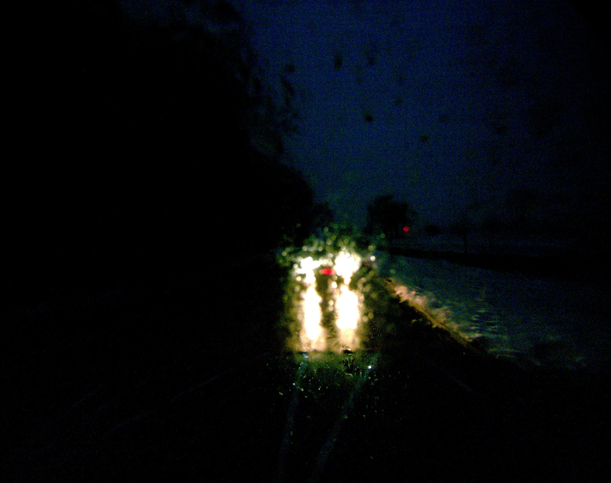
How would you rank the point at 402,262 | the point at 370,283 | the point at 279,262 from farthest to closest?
the point at 279,262 → the point at 402,262 → the point at 370,283

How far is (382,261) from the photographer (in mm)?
12747

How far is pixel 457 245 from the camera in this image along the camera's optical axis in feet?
74.7

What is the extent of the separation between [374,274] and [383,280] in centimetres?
136

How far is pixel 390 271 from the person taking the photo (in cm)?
925

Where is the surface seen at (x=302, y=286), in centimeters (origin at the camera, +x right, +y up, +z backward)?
(-15, -158, -790)

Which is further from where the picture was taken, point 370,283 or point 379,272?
point 379,272

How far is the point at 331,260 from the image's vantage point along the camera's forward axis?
783 cm

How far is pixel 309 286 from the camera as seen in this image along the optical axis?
25.6 ft

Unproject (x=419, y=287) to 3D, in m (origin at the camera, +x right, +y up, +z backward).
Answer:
(3.31, -1.29, -6.32)

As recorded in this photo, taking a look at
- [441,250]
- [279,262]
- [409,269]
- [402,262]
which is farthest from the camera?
[441,250]

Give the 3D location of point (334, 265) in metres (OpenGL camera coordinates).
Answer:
(1.02, -0.79, -7.80)

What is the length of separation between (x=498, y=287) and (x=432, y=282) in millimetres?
1528

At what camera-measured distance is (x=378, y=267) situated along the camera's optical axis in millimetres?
10771

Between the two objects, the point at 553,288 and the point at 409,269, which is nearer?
the point at 553,288

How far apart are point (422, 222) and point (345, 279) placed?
22.0 m

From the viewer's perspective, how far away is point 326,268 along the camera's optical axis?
7467 millimetres

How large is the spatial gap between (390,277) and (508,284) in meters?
3.24

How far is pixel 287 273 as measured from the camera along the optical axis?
1090cm

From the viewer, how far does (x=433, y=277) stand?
7286 mm

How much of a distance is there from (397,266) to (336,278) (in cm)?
396

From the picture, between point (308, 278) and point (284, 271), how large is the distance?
3.61m
